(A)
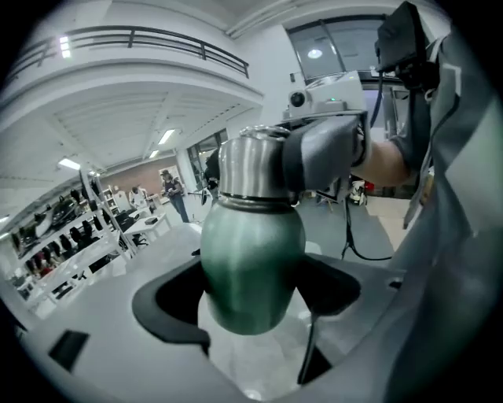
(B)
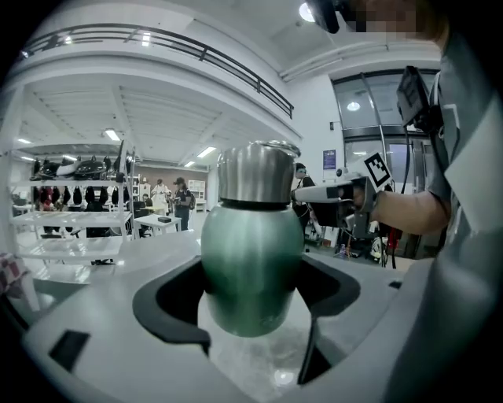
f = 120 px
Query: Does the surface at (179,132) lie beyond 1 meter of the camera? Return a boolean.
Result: true
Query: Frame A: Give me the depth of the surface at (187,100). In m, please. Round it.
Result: About 1.9 meters.
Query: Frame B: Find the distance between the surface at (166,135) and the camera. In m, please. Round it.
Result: About 2.7 meters from the camera.
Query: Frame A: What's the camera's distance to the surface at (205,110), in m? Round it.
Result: Depth: 2.6 meters.
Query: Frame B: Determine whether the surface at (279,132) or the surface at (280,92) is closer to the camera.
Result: The surface at (279,132), by the look of it.
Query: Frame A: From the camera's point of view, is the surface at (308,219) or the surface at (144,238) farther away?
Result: The surface at (144,238), I'd say.
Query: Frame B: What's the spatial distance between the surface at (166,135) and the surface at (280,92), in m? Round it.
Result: Roughly 3.5 meters.
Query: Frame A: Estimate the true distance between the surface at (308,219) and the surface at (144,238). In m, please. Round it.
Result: The distance is about 4.3 meters.
